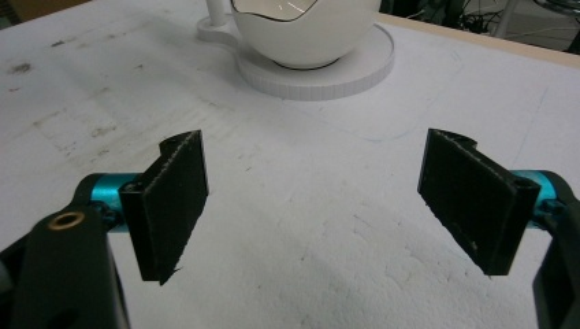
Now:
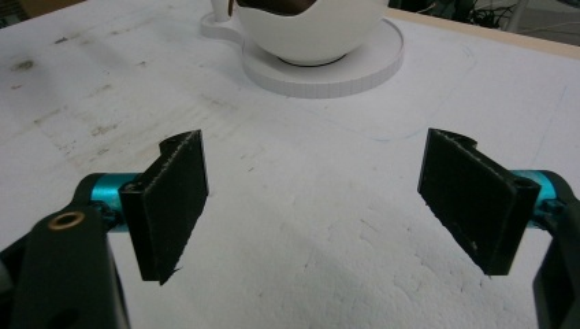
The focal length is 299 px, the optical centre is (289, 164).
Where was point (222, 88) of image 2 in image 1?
[219, 90]
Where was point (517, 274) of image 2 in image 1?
hidden
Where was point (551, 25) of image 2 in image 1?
[538, 30]
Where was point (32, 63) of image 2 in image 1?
[29, 66]
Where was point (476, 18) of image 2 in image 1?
[466, 23]
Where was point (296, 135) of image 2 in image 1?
[291, 135]
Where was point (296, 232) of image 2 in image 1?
[292, 227]
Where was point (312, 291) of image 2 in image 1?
[308, 282]
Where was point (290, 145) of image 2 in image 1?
[286, 146]
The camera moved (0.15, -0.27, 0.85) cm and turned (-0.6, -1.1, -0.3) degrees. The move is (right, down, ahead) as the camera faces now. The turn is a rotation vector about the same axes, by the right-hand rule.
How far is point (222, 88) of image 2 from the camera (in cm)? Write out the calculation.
In image 1: (219, 90)
Lens distortion: small
Without the rotation = (219, 90) rotated by (0.6, 1.1, 0.3) degrees = (225, 87)
Shift in x = 225 - 222 = 3 px, too small to triangulate
Depth ≈ 28.5 cm
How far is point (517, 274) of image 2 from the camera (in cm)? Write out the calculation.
In image 1: hidden, so can't triangulate
Depth ≈ 14.6 cm
